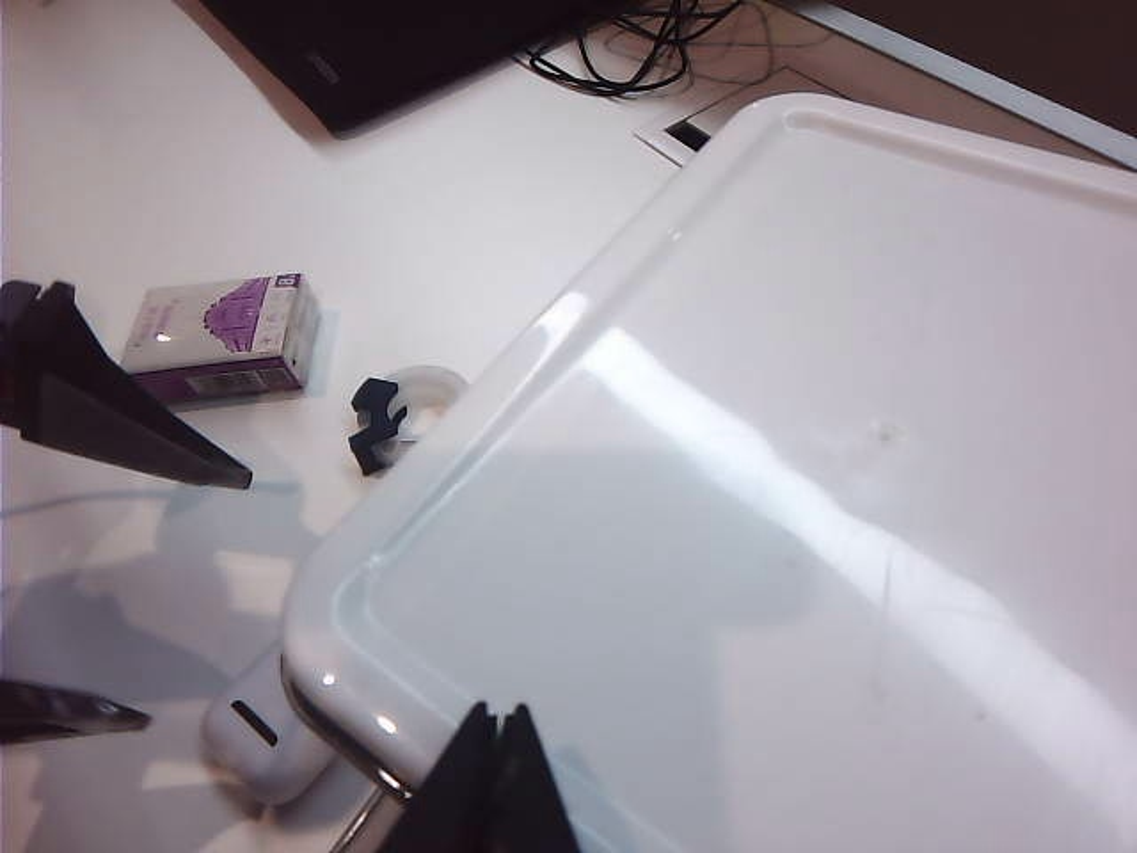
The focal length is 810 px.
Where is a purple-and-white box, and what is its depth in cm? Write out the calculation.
Position in the image: (226, 338)
Opposite edges: (213, 285), (226, 394)
Size in the image = sqrt((226 - 213)^2 + (394 - 285)^2) = 110 px
Actual size: about 5.3 cm
Depth = focal length * actual size / size in the image = 810 * 5.3 / 110 = 39.0 cm
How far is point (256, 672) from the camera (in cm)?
27.1
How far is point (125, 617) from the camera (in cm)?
30.8
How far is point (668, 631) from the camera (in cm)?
11.3
